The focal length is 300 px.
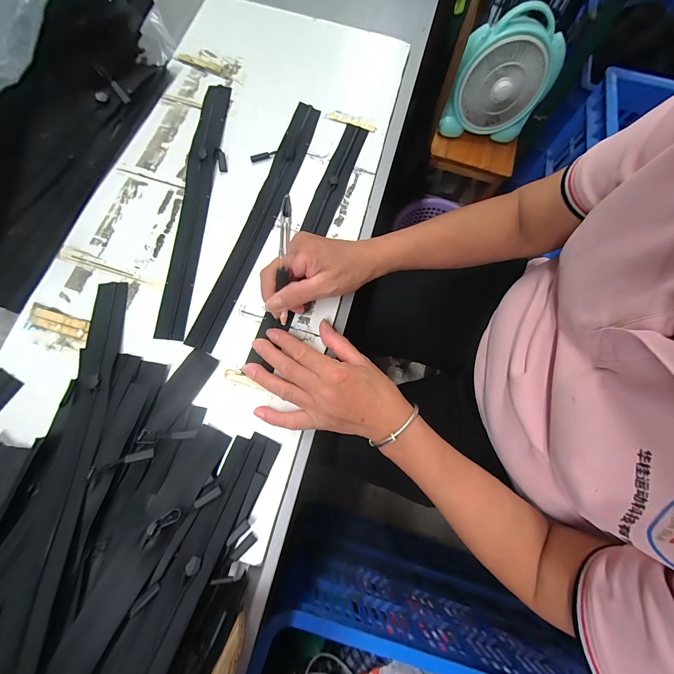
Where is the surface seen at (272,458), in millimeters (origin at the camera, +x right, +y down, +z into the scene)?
(-63, 119, 296)

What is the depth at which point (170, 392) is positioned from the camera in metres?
0.303

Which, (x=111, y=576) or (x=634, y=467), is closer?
(x=634, y=467)

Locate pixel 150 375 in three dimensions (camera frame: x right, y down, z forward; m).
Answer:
(-0.188, 0.039, 0.306)

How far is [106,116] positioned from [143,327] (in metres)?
0.269

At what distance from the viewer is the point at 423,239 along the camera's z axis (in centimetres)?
32.9

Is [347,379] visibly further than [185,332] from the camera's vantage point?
No

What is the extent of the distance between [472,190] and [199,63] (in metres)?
1.193

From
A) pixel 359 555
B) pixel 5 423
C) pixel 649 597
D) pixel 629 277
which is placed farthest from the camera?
pixel 359 555

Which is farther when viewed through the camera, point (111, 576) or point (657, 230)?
point (111, 576)

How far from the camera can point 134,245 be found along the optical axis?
343mm

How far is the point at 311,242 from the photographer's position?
28.0cm

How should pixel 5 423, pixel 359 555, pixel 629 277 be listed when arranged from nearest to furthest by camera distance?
pixel 629 277 → pixel 5 423 → pixel 359 555

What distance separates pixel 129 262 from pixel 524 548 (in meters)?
0.497

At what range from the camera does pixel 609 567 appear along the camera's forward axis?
0.220 meters

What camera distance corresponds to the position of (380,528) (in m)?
0.848

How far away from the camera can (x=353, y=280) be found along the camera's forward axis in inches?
11.72

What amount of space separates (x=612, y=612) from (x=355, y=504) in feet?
2.632

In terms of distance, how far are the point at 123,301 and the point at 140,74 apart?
311 mm

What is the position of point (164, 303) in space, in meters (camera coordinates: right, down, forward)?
(-0.189, -0.037, 0.331)

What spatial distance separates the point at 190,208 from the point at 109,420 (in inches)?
9.69

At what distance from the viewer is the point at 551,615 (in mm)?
268

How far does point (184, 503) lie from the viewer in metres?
0.266
